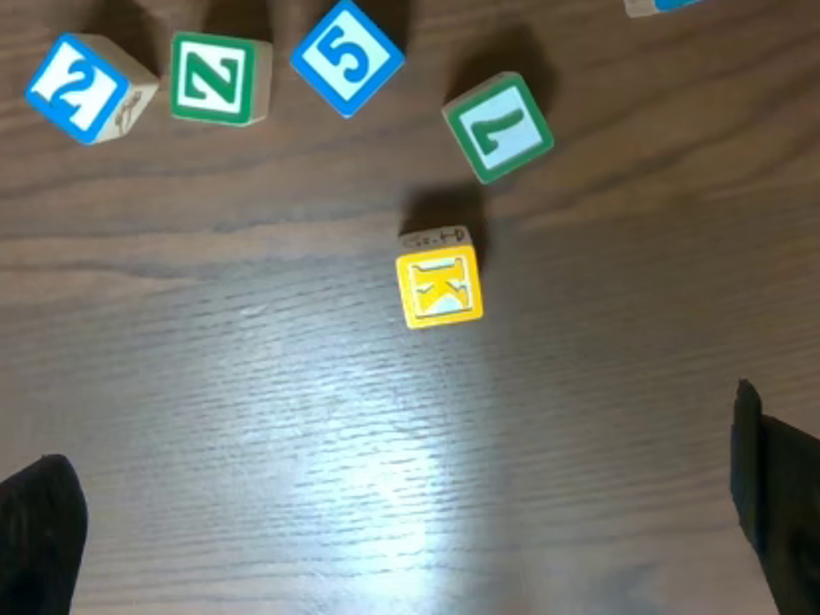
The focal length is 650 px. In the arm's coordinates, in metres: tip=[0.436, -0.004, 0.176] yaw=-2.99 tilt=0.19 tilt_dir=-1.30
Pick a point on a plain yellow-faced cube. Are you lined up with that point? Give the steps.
Plain yellow-faced cube: at (439, 278)
Going straight down, the gripper lands at: (398, 247)
Error right in the image ≈ 0.016 m
Error up in the image ≈ -0.010 m
Image right, in the arm's axes = (cos(yaw), sin(yaw)) = (cos(-2.99), sin(-2.99)) = (-0.989, -0.151)
Image up, in the arm's axes = (-sin(yaw), cos(yaw)) = (0.151, -0.989)
Move = error right × image right + error up × image up = 0.016 × (-0.989, -0.151) + (-0.010) × (0.151, -0.989) = (-0.017, 0.007) m
Target = tip + move = (0.436, -0.004) + (-0.017, 0.007) = (0.419, 0.003) m
Distance to move = √((-0.017)² + 0.007²) = 0.018 m
Lined up (within 0.02 m)? 0.018 < 0.02, so yes
